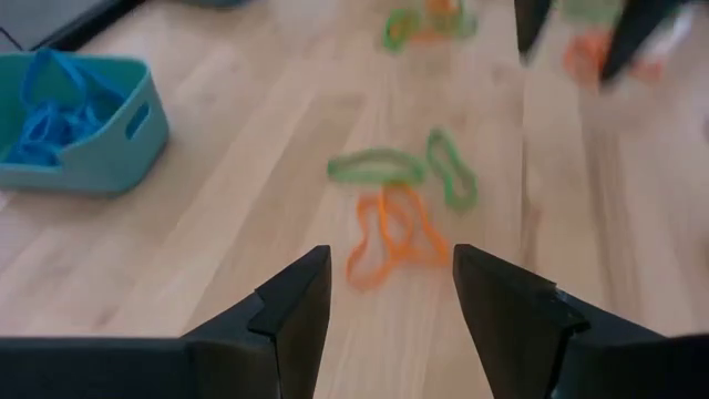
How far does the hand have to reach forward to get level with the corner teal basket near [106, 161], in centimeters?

14.2 centimeters

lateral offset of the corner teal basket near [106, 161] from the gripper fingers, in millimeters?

left by 182 millimeters

